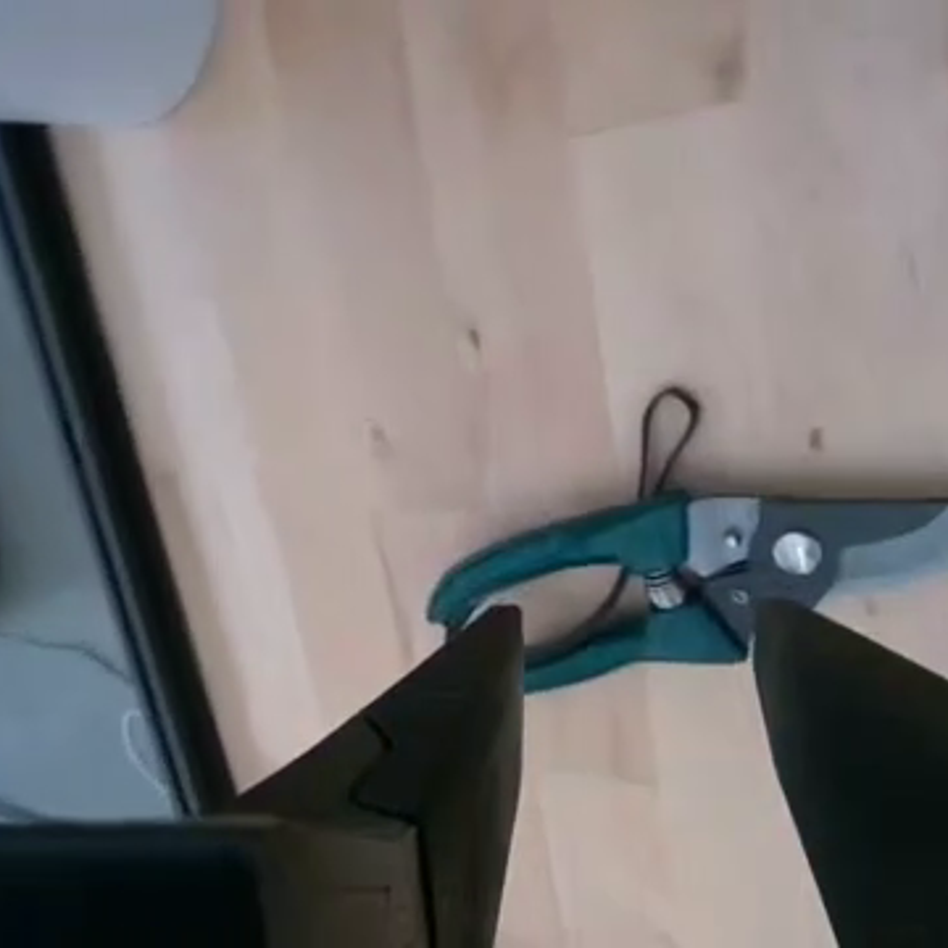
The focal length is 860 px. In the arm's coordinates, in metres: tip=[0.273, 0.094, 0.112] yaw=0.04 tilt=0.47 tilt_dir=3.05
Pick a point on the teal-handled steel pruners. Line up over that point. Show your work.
Teal-handled steel pruners: pixel (717, 564)
Going straight down, the gripper lands at: (814, 430)
Error right in the picture ≈ -0.019 m
Error up in the picture ≈ -0.036 m
Picture right, in the arm's axes = (cos(yaw), sin(yaw)) = (cos(0.04), sin(0.04)) = (0.999, 0.040)
Picture up, in the arm's axes = (-sin(yaw), cos(yaw)) = (-0.040, 0.999)
Move = error right × picture right + error up × picture up = -0.019 × (0.999, 0.040) + (-0.036) × (-0.040, 0.999) = (-0.018, -0.037) m
New position = tip + move = (0.273, 0.094) + (-0.018, -0.037) = (0.255, 0.057) m
Distance to move = √((-0.018)² + (-0.037)²) = 0.041 m
Lined up to begin with (within 0.02 m)? 0.041 ≥ 0.02, so no
